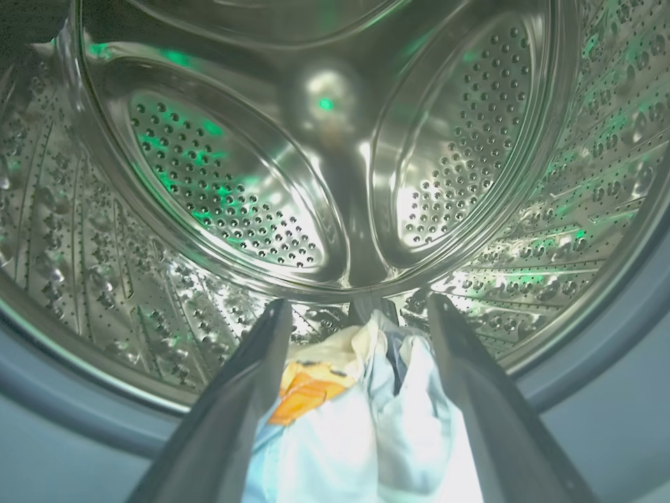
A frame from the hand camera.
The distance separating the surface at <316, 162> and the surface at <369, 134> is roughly 2.3 inches.
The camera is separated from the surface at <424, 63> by 11.7 inches.
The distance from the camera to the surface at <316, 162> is 13.4 inches.
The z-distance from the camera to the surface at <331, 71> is 11.8 inches.
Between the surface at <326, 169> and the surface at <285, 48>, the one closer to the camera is the surface at <285, 48>.
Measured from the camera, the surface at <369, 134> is 12.9 inches away.
